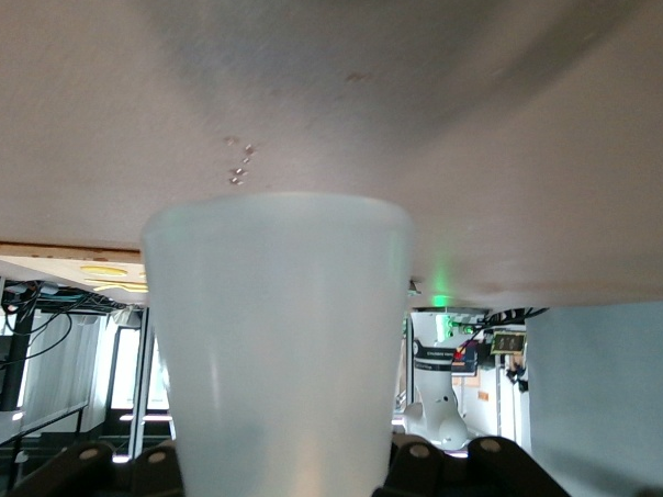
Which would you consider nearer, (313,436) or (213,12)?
(313,436)

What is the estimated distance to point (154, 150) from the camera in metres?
0.228

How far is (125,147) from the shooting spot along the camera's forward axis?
0.225 m

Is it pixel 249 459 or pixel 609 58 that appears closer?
pixel 249 459

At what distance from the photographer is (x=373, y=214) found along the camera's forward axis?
0.416 ft

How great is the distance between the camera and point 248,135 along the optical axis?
207 mm

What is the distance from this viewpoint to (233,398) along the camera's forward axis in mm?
99

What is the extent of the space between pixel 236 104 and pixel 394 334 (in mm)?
119

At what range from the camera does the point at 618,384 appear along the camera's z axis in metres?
1.544

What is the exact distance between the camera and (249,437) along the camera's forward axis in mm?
99

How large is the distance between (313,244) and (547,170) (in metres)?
0.185

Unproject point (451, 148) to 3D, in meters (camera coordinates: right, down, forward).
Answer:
(0.060, -0.050, 0.213)

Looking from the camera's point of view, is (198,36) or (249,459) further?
(198,36)

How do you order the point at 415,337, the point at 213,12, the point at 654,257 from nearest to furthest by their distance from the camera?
the point at 213,12, the point at 654,257, the point at 415,337

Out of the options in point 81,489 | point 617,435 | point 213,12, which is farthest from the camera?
point 617,435

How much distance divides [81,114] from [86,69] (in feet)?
0.134

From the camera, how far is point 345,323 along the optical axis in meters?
0.106

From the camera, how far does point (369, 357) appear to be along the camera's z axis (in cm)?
10.9

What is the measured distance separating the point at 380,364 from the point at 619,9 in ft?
0.397

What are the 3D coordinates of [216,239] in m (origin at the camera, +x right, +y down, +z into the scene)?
(-0.028, -0.002, 0.103)

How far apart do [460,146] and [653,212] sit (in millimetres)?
189

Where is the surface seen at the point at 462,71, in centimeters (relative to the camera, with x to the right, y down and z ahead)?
(4.6, -6.3, 15.1)

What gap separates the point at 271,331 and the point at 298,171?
6.51 inches
